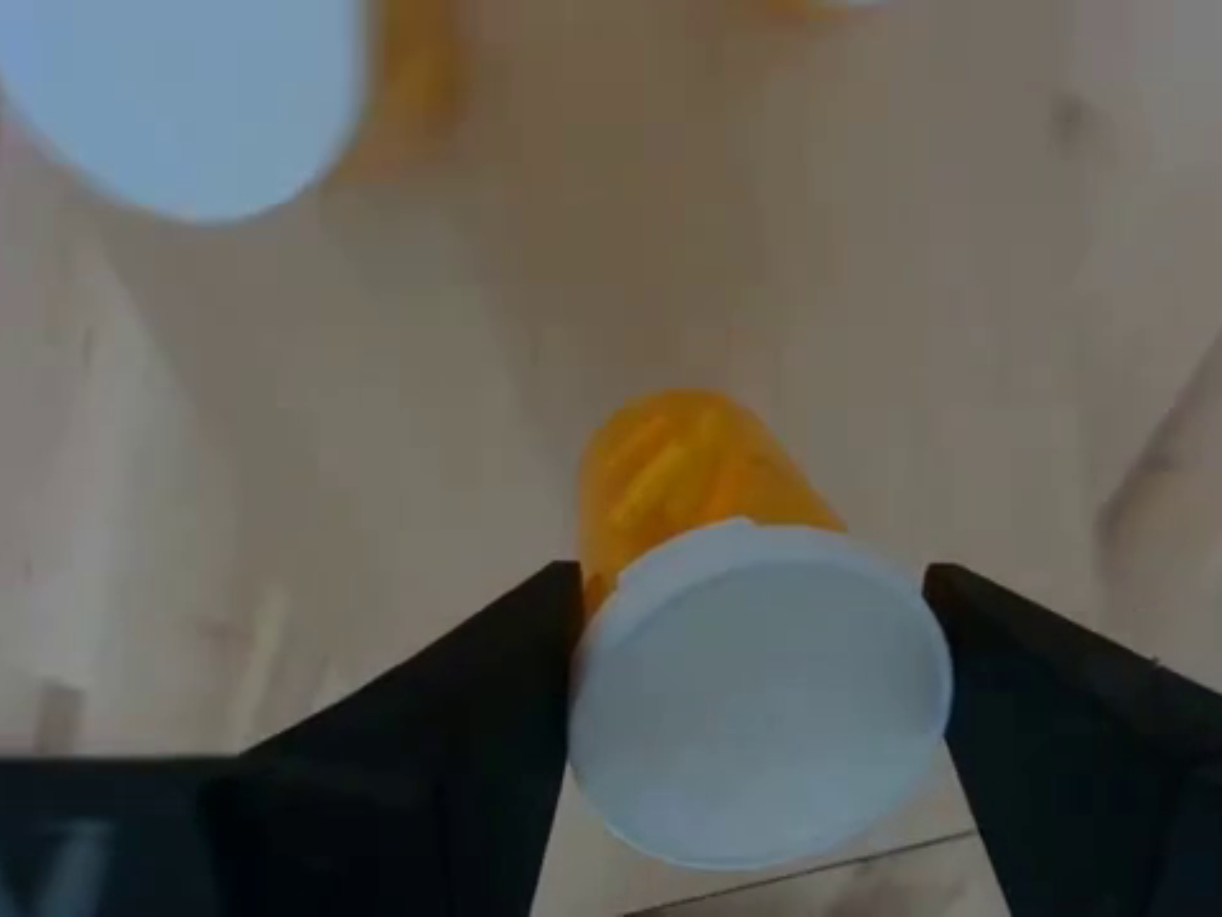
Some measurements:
Question: In the real world, how wide is the white cap at x=762, y=691?
Answer: 0.042 metres.

